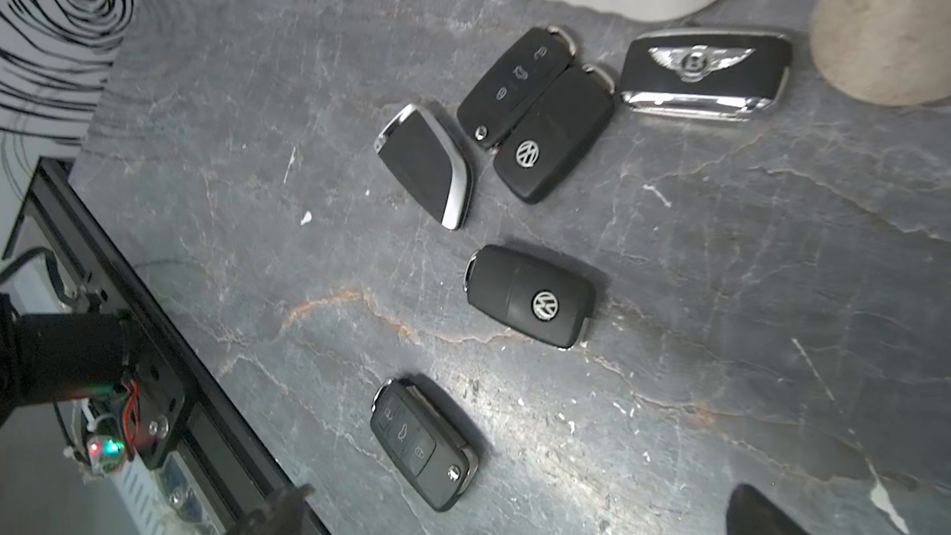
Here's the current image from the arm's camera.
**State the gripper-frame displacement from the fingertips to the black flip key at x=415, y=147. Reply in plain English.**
6.0 centimeters left, 2.6 centimeters up and 18.4 centimeters forward in the gripper frame.

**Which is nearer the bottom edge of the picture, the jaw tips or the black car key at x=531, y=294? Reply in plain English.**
The jaw tips are closer to the bottom edge than the black car key at x=531, y=294.

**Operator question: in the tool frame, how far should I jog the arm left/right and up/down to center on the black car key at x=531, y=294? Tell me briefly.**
It's 0.6 centimeters right and 2.0 centimeters down.

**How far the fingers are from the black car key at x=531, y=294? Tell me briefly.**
11.2 centimeters, roughly.

